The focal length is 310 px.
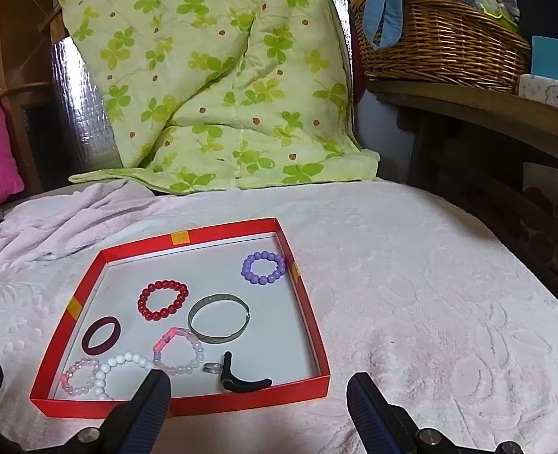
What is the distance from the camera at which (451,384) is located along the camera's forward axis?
21.2 centimetres

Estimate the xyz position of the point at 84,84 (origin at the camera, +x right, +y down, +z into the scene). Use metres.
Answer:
(-0.657, -0.551, 0.844)

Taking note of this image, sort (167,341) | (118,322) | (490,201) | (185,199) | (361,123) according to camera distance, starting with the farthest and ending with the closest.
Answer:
(361,123), (490,201), (185,199), (118,322), (167,341)

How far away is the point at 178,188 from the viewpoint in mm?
693

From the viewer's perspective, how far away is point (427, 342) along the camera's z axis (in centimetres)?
25.9

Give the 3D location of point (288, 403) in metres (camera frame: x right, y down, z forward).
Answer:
(0.009, 0.135, 0.207)

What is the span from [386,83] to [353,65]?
14.7cm

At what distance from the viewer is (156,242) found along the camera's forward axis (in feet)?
1.352

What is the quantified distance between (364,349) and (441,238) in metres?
0.277

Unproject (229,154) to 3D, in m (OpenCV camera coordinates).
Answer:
(-0.127, -0.194, 0.791)

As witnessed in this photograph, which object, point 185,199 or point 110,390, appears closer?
point 110,390

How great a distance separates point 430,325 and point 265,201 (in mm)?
390

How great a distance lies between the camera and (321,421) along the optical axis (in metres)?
0.191

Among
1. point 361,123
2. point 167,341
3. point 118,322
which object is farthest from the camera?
point 361,123

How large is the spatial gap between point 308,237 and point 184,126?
23.57 inches

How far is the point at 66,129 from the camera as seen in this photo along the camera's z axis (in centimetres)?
88.8

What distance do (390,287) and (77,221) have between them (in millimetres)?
571

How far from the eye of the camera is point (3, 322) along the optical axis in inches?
11.92

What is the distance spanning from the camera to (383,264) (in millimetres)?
380

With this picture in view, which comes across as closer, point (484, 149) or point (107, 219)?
point (107, 219)

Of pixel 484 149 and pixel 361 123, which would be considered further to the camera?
pixel 361 123

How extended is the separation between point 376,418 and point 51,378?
30.0cm

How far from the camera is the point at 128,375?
229 millimetres
